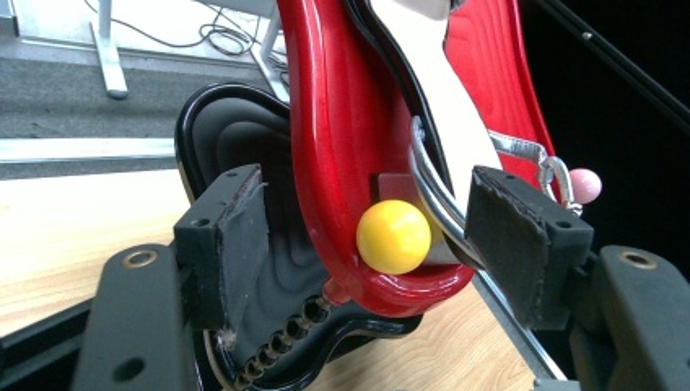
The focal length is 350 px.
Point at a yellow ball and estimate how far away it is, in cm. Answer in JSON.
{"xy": [394, 232], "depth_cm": 14.2}
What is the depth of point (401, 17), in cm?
19.0
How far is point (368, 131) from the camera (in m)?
0.193
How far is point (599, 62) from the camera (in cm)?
99.7
